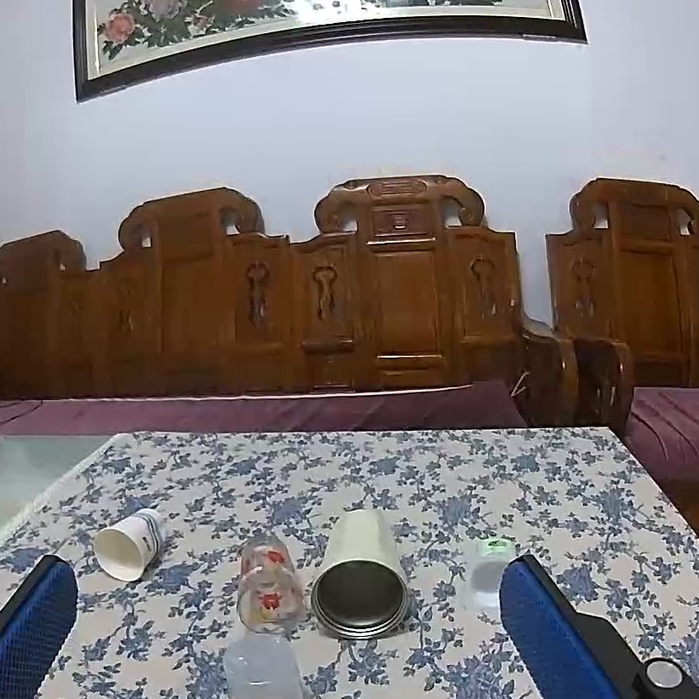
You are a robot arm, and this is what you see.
Query: If a grasp were aimed at the exact centre of this view, on which side of the small white cup seen at x=128, y=543 would the gripper close, left or right?
Result: Right.
Query: Laying a cloth over one half of the frame, right or left, which half leaves the small white cup seen at x=128, y=543 covered?
Result: Left.
